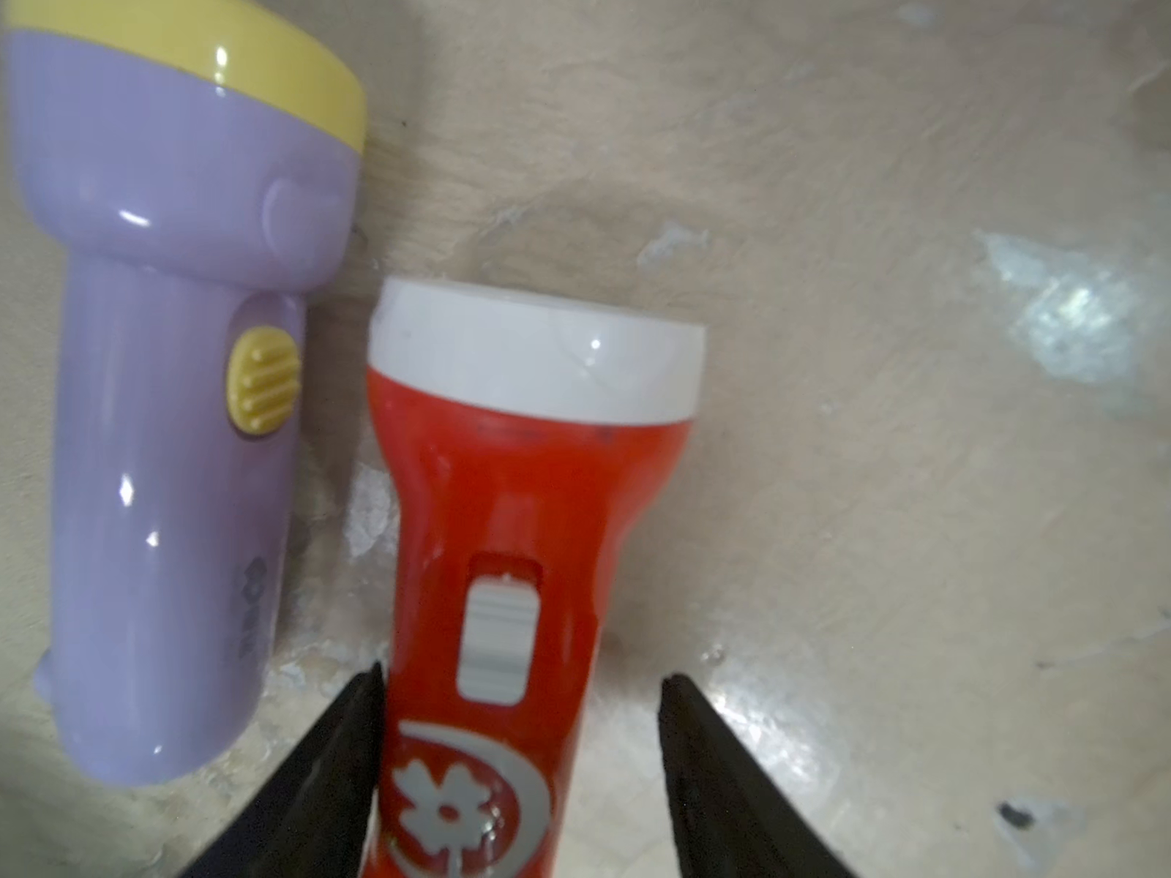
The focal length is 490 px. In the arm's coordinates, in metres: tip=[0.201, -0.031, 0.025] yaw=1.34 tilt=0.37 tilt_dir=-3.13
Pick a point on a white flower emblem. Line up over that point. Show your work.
White flower emblem: at (448, 824)
Where the gripper would land: (529, 704)
Error right in the picture ≈ -0.007 m
Error up in the picture ≈ 0.004 m
Picture right, in the arm's axes = (cos(yaw), sin(yaw)) = (cos(1.34), sin(1.34)) = (0.229, 0.973)
Picture up, in the arm's axes = (-sin(yaw), cos(yaw)) = (-0.973, 0.229)
Move = error right × picture right + error up × picture up = -0.007 × (0.229, 0.973) + 0.004 × (-0.973, 0.229) = (-0.005, -0.006) m
Goal = tip + move = (0.201, -0.031) + (-0.005, -0.006) = (0.196, -0.037) m
Length of the move = √((-0.005)² + (-0.006)²) = 0.008 m
Lined up before moving (within 0.02 m)? 0.008 < 0.02, so yes
